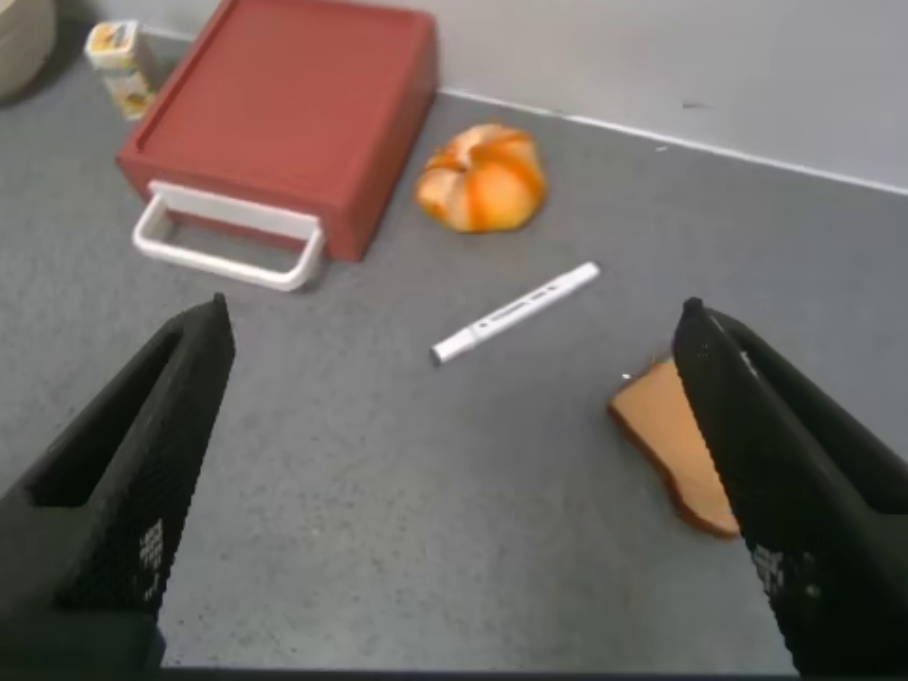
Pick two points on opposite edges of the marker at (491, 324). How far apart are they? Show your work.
True size ≈ 14.6 cm
Opposite edges: (431, 358), (596, 267)
Apparent size = √((596 − 431)² + (358 − 267)²) = 188 px
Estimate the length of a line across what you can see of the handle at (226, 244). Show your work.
True size ≈ 6.1 cm
Opposite edges: (219, 275), (238, 200)
Apparent size = √((238 − 219)² + (275 − 200)²) = 77 px
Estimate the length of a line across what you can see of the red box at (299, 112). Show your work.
True size ≈ 20.2 cm
Opposite edges: (182, 63), (405, 158)
Apparent size = √((405 − 182)² + (158 − 63)²) = 242 px
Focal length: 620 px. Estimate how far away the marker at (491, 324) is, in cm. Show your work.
Distance = focal length × true size / apparent size = 620 × 14.6 / 188 = 48.1 cm
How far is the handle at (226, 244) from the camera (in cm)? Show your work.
Distance = focal length × true size / apparent size = 620 × 6.1 / 77 = 49.1 cm
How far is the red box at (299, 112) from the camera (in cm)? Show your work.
Distance = focal length × true size / apparent size = 620 × 20.2 / 242 = 51.8 cm
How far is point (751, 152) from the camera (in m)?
0.516
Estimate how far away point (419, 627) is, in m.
0.383
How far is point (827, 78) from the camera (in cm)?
44.2
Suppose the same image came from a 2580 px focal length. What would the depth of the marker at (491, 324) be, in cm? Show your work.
Distance = focal length × true size / apparent size = 2580 × 14.6 / 188 = 200.4 cm
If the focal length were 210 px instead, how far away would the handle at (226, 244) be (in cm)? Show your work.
Distance = focal length × true size / apparent size = 210 × 6.1 / 77 = 16.6 cm
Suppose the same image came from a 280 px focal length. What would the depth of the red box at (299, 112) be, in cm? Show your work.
Distance = focal length × true size / apparent size = 280 × 20.2 / 242 = 23.4 cm
